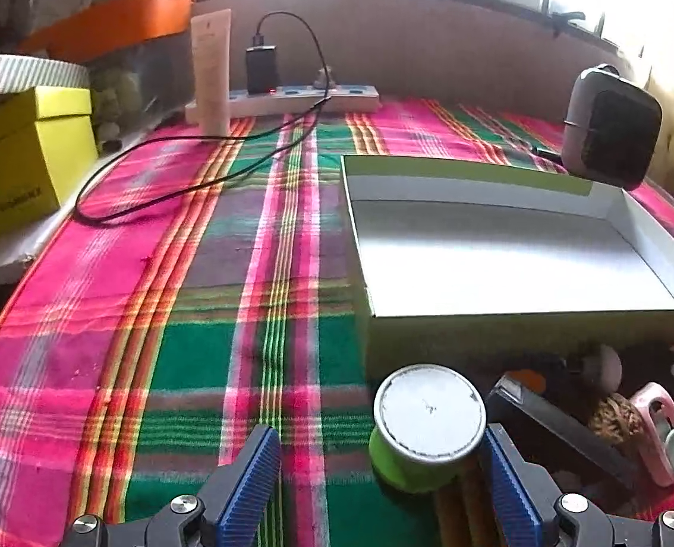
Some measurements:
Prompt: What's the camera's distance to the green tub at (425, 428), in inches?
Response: 3.7 inches.

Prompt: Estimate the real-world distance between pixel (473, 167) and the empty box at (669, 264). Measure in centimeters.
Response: 16.8 centimeters.

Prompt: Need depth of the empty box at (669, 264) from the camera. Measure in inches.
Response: 7.5 inches.

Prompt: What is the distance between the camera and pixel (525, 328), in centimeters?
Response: 12.4 centimeters.

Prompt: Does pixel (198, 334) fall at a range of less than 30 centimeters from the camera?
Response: Yes.

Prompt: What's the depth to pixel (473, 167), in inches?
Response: 9.3 inches.

